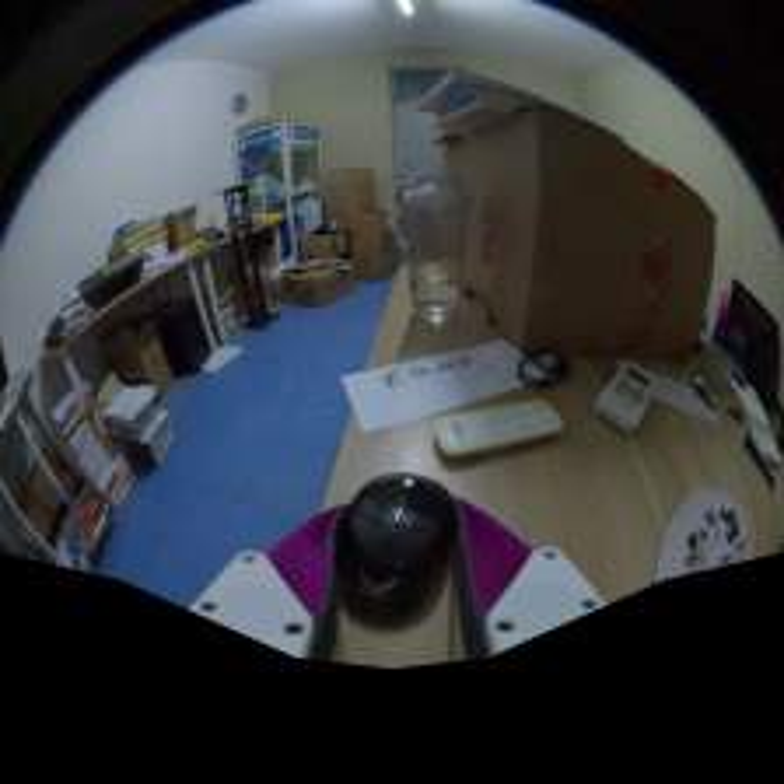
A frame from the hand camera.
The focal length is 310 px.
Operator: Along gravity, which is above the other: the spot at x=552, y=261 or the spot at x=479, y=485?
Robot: The spot at x=552, y=261 is higher.
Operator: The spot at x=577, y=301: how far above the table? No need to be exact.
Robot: Its height is 3 inches.
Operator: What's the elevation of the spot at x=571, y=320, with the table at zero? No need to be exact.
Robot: Its height is 2 inches.
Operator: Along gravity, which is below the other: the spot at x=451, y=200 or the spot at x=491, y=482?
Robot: It's the spot at x=491, y=482.
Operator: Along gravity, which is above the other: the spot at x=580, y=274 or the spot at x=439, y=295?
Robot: The spot at x=580, y=274 is higher.
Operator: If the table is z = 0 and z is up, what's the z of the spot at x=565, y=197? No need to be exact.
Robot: It's 8 inches up.
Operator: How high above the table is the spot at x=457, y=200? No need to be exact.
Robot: It's 7 inches up.
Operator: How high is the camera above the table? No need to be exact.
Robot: It's 8 inches up.
